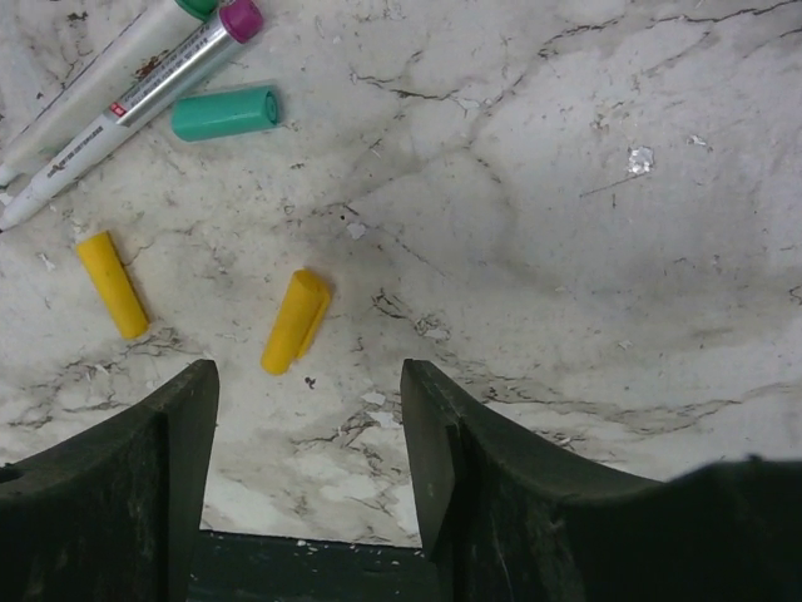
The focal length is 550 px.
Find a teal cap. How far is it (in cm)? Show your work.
Pixel: (223, 113)
Edge pixels: (172, 122), (277, 105)
Apparent span = sqrt((277 - 172)^2 + (122 - 105)^2) = 106 px
Physical span ≈ 3.2 cm
Distance from the camera = focal length * physical span / apparent span = 550 * 3.2 / 106 = 16.6 cm
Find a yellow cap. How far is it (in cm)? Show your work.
Pixel: (98, 253)
Edge pixels: (90, 239), (138, 335)
Apparent span = sqrt((138 - 90)^2 + (335 - 239)^2) = 107 px
Physical span ≈ 4.0 cm
Distance from the camera = focal length * physical span / apparent span = 550 * 4.0 / 107 = 20.6 cm
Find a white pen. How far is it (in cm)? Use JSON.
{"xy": [219, 38], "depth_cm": 14.7}
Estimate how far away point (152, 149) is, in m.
0.18
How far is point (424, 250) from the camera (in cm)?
17.3
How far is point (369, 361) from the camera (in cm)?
19.9
